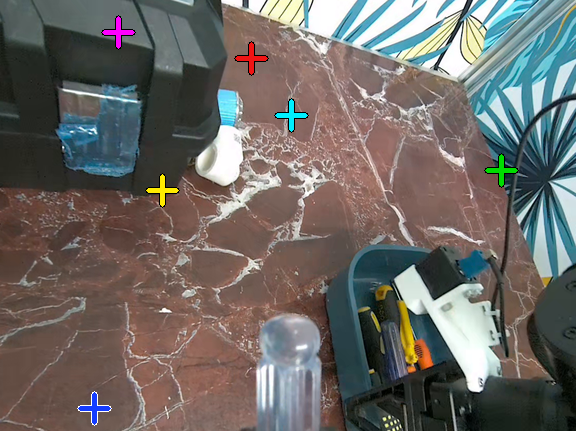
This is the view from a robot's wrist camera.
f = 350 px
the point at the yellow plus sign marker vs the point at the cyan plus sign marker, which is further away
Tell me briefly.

The point at the cyan plus sign marker is further away.

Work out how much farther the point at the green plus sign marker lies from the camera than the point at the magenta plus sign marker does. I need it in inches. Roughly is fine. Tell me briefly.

22 inches behind.

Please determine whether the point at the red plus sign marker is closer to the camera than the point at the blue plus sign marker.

Nope

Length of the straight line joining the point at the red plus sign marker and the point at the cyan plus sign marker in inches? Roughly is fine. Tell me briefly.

About 4 inches, straight-line.

